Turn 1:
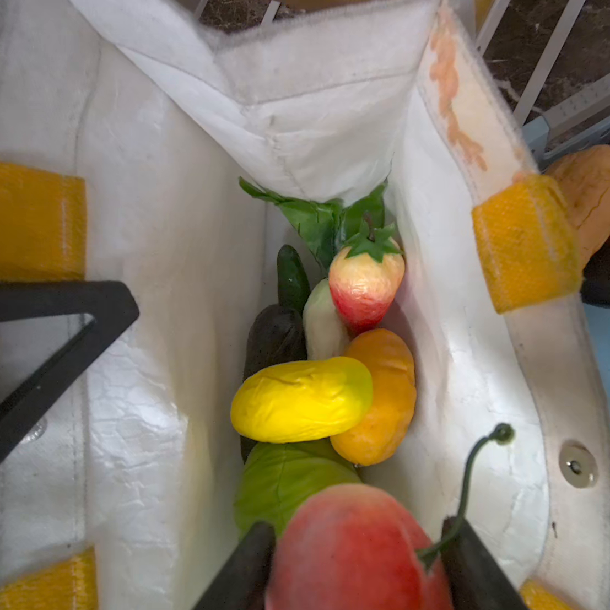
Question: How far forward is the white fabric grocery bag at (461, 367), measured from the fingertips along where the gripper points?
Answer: 3.9 inches

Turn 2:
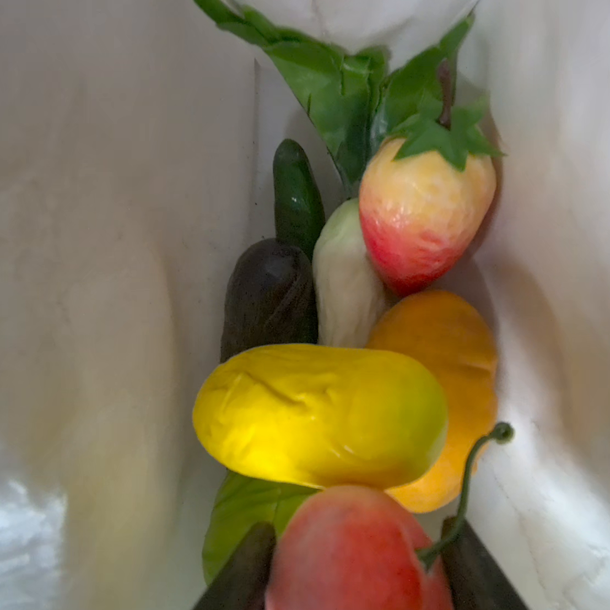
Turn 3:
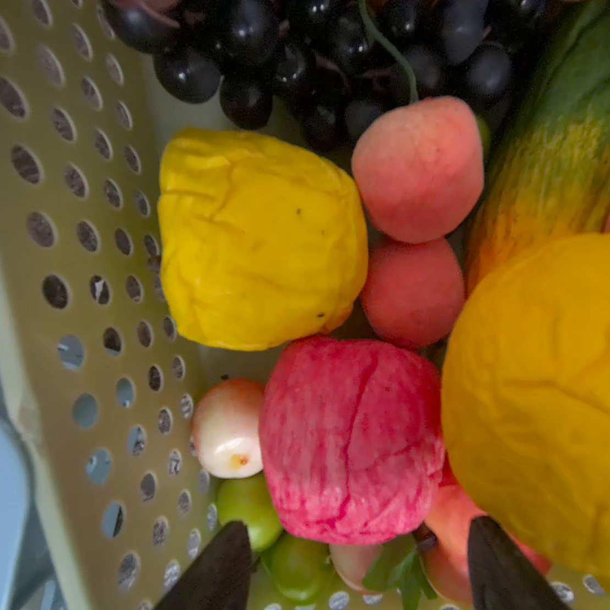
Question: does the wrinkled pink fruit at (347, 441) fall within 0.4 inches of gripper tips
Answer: no

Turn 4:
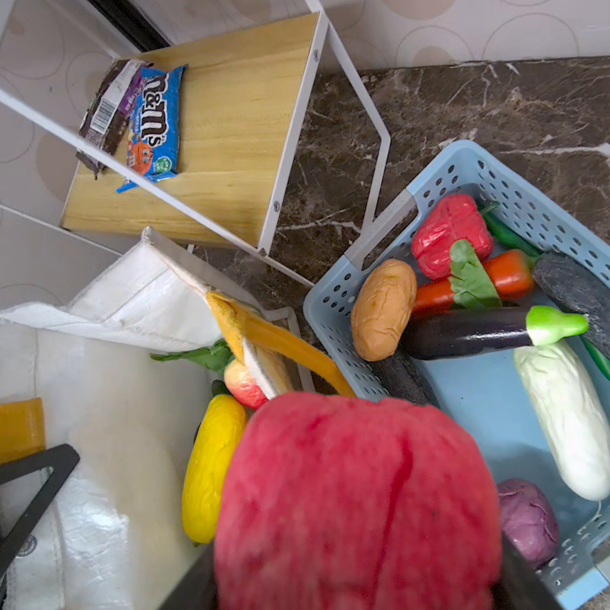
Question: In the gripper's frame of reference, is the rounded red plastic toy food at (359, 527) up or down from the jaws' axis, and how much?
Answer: up: 1.2 inches

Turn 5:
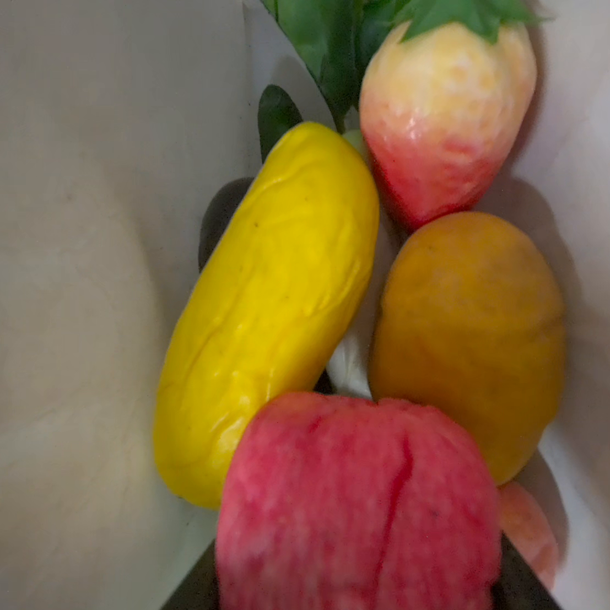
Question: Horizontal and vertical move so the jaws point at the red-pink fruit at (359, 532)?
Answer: right: 0.0 inches, up: 1.1 inches

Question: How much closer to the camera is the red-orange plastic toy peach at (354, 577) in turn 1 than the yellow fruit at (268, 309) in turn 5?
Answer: 0.9 inches

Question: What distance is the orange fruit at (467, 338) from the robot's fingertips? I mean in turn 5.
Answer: 2.2 inches

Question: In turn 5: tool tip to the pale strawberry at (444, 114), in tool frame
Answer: right: 0.9 inches, up: 3.6 inches, forward: 1.9 inches

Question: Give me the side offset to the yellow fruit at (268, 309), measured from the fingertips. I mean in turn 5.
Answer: left: 0.9 inches

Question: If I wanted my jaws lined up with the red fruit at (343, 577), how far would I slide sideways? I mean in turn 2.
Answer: left: 0.1 inches

